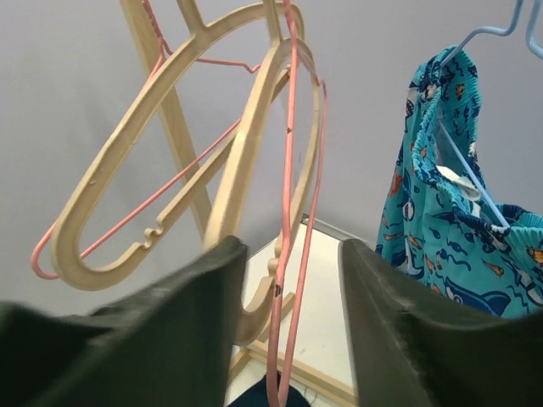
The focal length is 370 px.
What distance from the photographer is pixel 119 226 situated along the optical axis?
23.97 inches

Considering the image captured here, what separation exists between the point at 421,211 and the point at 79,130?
0.511 metres

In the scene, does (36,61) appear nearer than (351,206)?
Yes

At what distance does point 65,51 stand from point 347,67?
1.480ft

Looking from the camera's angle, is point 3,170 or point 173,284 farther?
point 3,170

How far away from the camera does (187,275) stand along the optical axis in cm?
10.1

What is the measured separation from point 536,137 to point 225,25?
42.4 centimetres

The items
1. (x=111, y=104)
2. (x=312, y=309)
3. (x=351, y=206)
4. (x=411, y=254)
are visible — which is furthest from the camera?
(x=351, y=206)

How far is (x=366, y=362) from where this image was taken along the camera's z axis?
0.328 feet

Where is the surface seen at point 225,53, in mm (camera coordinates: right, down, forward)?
(-87, -286, 704)

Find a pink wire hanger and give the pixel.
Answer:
(289,170)

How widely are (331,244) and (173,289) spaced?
77.0 centimetres

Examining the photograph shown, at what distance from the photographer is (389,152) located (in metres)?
0.670

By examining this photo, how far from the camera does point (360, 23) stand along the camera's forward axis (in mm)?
606

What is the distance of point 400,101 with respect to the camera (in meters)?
0.606

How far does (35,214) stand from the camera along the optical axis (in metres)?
0.576

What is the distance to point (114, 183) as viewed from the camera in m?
0.641

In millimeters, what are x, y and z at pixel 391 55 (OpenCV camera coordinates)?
(197, -243, 583)
